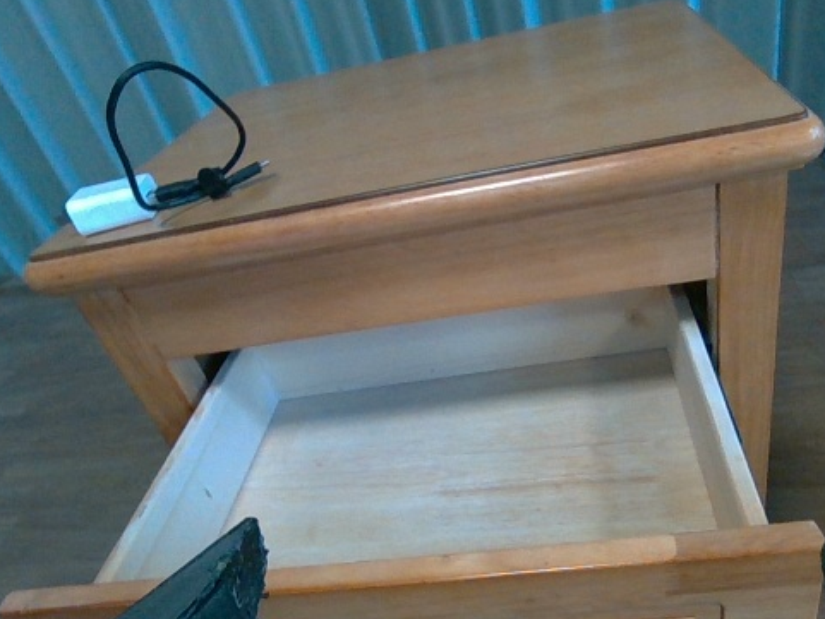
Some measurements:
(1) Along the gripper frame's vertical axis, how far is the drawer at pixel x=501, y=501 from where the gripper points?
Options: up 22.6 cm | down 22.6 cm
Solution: down 22.6 cm
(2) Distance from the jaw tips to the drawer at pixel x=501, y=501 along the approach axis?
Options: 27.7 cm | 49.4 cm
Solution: 27.7 cm
